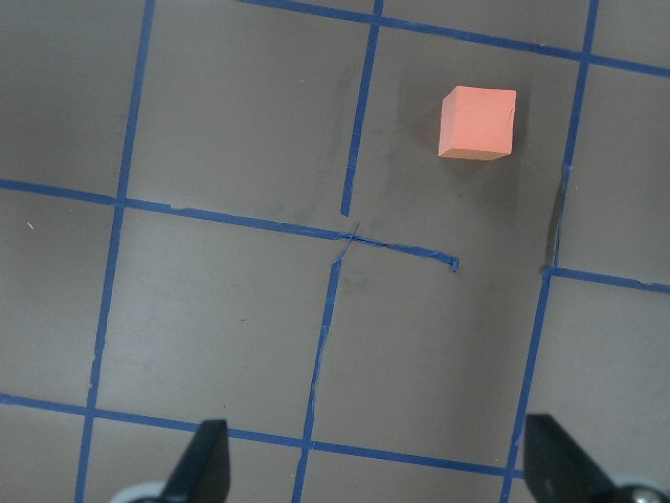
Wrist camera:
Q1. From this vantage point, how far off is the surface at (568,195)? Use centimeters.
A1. It's 54.6 centimeters away.

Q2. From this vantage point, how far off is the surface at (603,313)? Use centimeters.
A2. It's 55.5 centimeters away.

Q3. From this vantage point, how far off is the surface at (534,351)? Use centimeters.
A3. It's 55.5 centimeters away.

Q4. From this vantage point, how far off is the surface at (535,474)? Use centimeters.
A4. It's 13.7 centimeters away.

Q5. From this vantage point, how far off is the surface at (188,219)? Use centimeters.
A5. It's 53.6 centimeters away.

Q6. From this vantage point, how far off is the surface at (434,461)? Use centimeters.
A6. It's 55.9 centimeters away.

